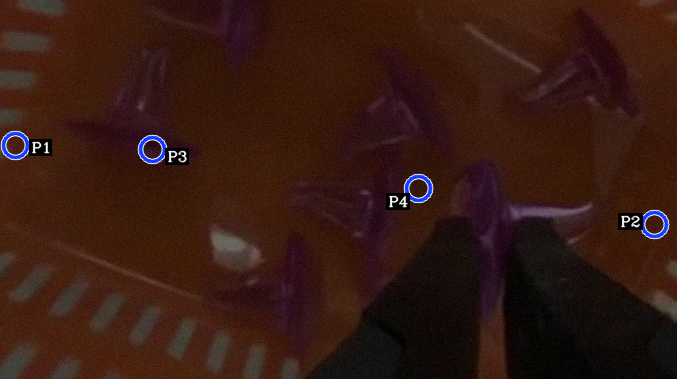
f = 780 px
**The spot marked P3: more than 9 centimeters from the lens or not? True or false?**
true

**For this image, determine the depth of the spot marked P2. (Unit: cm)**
approximately 15.8 centimeters

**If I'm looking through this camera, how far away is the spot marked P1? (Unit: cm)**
approximately 14.9 centimeters

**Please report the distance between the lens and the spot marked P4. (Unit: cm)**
approximately 15.7 centimeters

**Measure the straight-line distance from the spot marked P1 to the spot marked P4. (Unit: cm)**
approximately 7.5 centimeters

